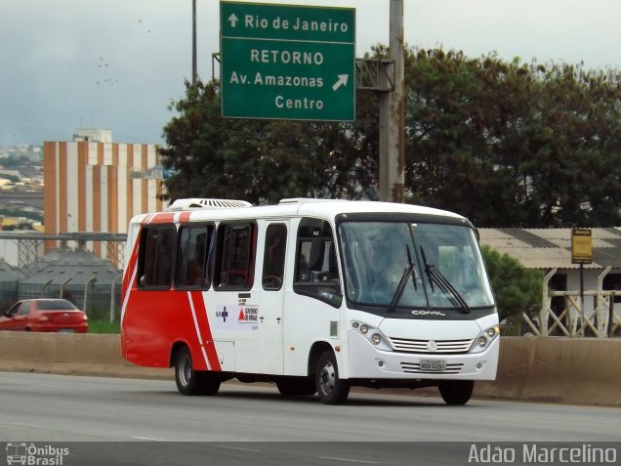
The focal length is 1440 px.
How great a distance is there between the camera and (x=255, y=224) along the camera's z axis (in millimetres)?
21172

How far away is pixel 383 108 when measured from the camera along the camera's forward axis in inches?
1028

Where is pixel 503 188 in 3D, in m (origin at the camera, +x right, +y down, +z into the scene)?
(7.63, -1.78, 57.00)

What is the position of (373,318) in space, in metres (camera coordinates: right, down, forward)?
(0.81, 1.11, 18.56)

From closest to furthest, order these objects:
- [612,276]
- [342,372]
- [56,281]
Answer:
[342,372]
[612,276]
[56,281]

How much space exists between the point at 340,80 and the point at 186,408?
922cm

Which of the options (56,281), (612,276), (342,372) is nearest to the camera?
(342,372)

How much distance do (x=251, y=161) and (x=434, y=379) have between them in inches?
1437

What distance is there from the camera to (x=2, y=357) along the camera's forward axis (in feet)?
112

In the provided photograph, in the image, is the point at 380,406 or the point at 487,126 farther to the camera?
the point at 487,126

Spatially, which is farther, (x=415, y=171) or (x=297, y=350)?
(x=415, y=171)

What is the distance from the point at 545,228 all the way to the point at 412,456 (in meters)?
49.0

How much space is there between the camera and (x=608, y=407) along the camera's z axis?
19250mm

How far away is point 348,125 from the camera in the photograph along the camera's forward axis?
183 feet

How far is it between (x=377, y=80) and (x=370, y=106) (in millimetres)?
28512

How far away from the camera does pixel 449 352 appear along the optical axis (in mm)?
18672

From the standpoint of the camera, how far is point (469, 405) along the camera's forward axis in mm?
19484

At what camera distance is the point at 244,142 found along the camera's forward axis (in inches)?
2181

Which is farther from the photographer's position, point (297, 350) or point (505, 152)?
point (505, 152)

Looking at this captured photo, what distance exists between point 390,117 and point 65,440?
43.2ft

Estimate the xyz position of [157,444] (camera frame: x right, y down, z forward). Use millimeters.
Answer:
(-1437, 1992, 13539)

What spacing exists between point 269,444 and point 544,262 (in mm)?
36940

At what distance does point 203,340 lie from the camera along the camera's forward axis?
867 inches
